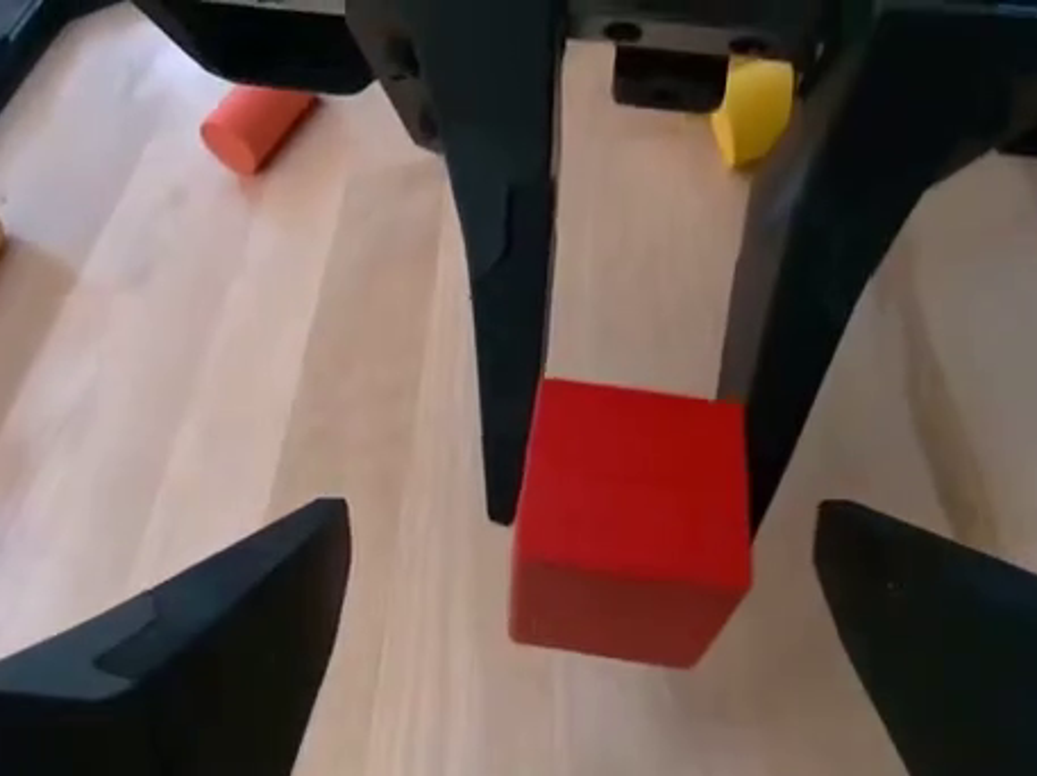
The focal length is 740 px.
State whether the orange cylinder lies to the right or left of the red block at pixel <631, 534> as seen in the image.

left

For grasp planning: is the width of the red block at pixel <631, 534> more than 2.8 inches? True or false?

false

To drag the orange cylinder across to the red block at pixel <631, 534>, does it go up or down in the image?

down

